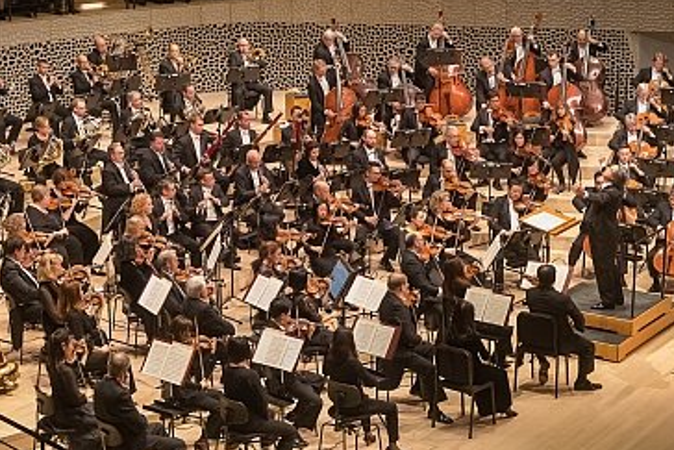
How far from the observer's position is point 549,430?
13.7 m

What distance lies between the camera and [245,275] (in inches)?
677

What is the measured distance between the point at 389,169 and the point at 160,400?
22.4 ft

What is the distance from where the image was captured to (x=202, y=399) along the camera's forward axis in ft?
40.0

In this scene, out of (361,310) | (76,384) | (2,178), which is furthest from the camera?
(2,178)

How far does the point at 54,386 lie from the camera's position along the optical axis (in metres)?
11.5

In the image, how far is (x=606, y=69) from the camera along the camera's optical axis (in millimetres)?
23949

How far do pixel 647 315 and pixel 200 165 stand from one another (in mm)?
5003

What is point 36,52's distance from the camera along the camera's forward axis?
76.1ft

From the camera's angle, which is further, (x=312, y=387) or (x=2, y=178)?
(x=2, y=178)

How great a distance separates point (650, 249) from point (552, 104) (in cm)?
495

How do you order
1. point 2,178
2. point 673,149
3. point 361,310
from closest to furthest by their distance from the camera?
1. point 361,310
2. point 2,178
3. point 673,149

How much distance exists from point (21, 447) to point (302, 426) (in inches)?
87.1

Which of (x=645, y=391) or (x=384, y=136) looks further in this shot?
(x=384, y=136)

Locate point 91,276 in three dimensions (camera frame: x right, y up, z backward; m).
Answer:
(-2.40, -0.51, -15.93)

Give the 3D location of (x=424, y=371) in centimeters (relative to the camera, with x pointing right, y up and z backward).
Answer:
(72, -120, -1363)

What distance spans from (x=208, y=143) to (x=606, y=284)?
5.21 meters

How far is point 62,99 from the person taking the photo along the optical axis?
21.4 m

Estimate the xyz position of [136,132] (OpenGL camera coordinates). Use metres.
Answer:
(-2.37, 1.09, -19.20)

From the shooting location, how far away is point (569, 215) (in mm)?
18779

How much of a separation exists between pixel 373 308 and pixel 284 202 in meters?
4.08

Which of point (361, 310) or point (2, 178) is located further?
point (2, 178)

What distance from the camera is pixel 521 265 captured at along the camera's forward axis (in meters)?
16.7
